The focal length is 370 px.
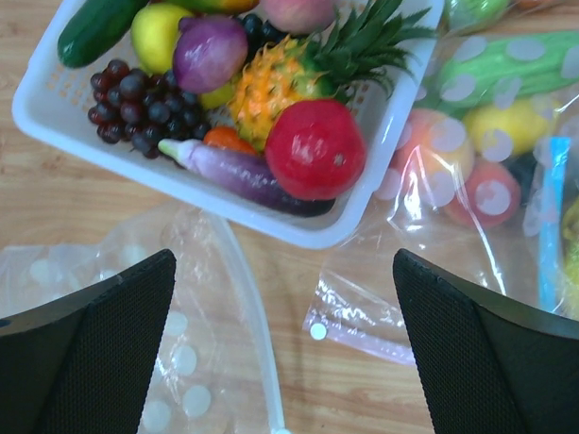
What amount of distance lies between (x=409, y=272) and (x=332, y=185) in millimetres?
130

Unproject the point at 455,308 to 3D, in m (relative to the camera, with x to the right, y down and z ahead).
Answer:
(0.045, 0.025, 0.099)

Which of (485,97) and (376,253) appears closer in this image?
(485,97)

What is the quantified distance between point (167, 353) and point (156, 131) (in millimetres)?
226

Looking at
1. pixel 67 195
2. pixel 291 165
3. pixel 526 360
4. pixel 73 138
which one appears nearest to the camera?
pixel 526 360

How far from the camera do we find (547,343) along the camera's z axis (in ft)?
0.210

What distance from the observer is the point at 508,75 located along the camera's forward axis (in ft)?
0.895

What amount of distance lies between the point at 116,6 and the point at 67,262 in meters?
0.281

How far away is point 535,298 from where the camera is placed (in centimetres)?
30.2

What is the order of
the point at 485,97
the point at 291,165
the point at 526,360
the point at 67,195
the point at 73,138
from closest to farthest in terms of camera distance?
the point at 526,360 < the point at 291,165 < the point at 485,97 < the point at 73,138 < the point at 67,195

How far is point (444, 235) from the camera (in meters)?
0.361

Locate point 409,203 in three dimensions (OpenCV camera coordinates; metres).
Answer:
(0.095, -0.011, 0.290)

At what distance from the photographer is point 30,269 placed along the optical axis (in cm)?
42.2

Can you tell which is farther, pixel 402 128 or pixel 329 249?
pixel 329 249

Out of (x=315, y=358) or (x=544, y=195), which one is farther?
(x=315, y=358)

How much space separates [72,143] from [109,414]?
295 mm

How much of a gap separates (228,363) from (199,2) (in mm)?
357

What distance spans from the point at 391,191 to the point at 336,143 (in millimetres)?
72

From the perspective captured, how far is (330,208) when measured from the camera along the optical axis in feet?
1.069

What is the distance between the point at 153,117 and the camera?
33.4cm

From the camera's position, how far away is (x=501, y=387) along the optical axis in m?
0.078

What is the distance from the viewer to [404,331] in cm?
34.9

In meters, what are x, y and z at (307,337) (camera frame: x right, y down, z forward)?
(0.018, 0.119, 0.363)
